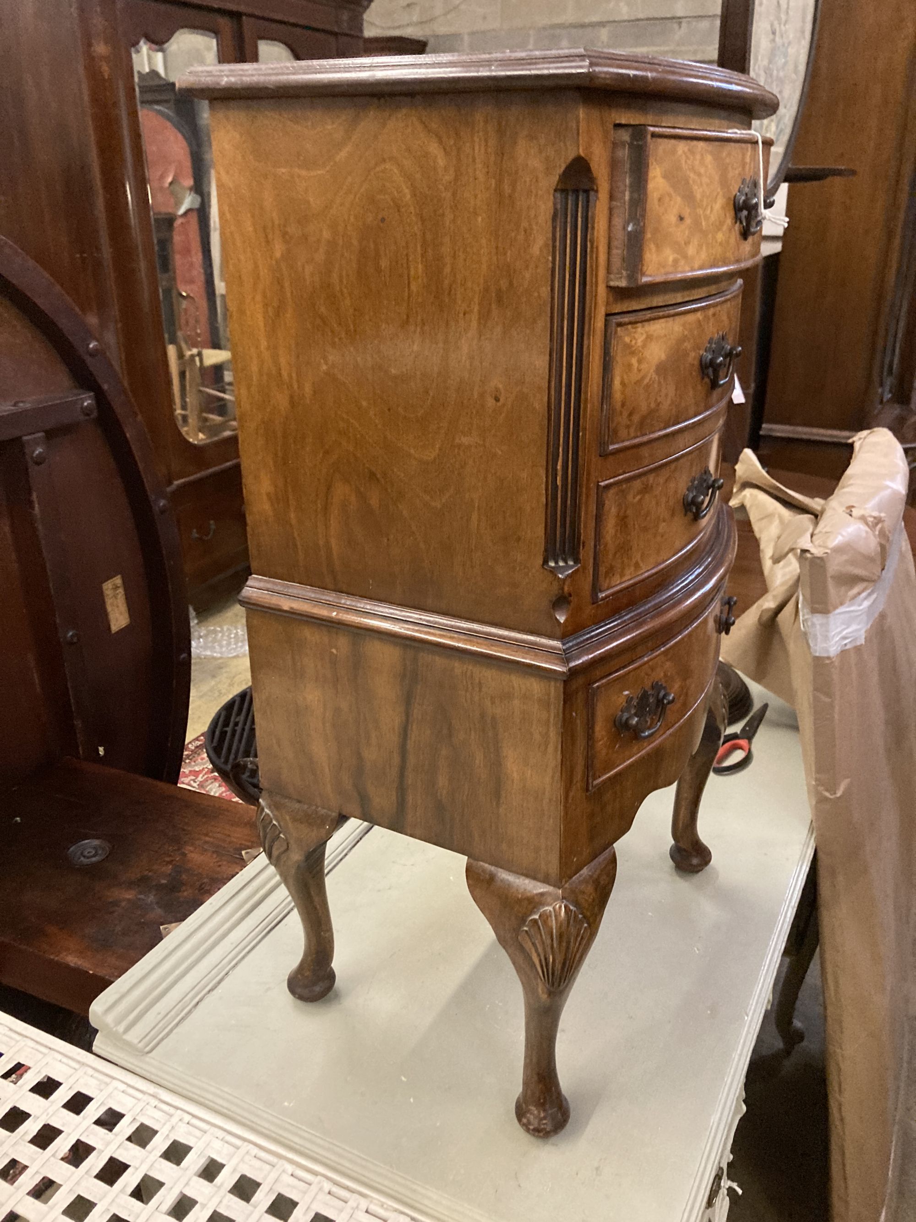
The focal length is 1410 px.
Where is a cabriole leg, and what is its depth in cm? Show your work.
Pixel: (542, 966)
Edges: (540, 1137), (542, 885)
Size in pixels = √((542 − 540)² + (1137 − 885)²) = 252 px
Actual size ≈ 17.6 cm
Distance = focal length × actual size / size in pixels = 1410 × 17.6 / 252 = 98.5 cm
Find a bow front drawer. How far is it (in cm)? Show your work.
Pixel: (651, 697)
Edges: (588, 787), (720, 592)
Size in pixels = √((720 − 588)² + (787 − 592)²) = 235 px
Actual size ≈ 16.7 cm
Distance = focal length × actual size / size in pixels = 1410 × 16.7 / 235 = 100.2 cm
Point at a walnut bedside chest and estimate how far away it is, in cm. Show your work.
Pixel: (484, 462)
Edges: (484, 59), (528, 1129)
Size in pixels = √((528 − 484)² + (1129 − 59)²) = 1071 px
Actual size ≈ 70.6 cm
Distance = focal length × actual size / size in pixels = 1410 × 70.6 / 1071 = 92.9 cm
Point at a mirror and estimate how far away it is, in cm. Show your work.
Pixel: (187, 235)
Edges: (169, 41), (205, 440)
Size in pixels = √((205 − 169)² + (440 − 41)²) = 401 px
Actual size ≈ 67.5 cm
Distance = focal length × actual size / size in pixels = 1410 × 67.5 / 401 = 237.3 cm
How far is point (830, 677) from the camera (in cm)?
119.7
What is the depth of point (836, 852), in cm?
121.5
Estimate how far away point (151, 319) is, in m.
2.282
